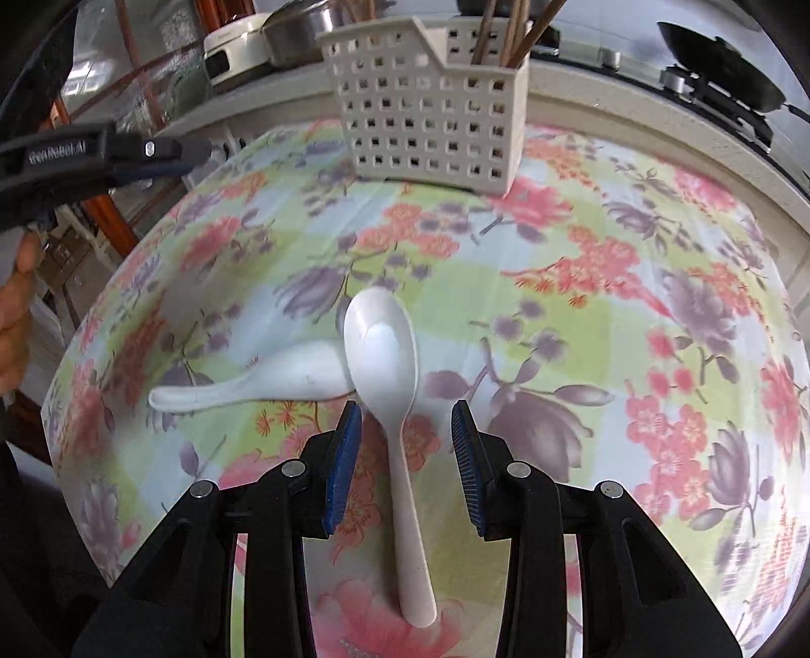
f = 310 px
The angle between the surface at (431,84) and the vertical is 2°.
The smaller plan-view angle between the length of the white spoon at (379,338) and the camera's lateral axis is 87°.
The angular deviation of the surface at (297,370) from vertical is 70°.
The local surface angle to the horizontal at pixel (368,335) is 24°.
